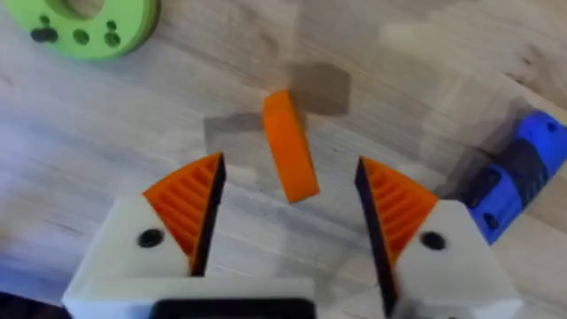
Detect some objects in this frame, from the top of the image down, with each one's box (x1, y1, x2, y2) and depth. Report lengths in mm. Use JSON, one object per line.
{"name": "green plastic ring", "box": [4, 0, 159, 59], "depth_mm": 205}
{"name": "orange plastic block", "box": [263, 90, 319, 203], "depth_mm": 196}
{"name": "blue tool", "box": [459, 111, 567, 245], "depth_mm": 255}

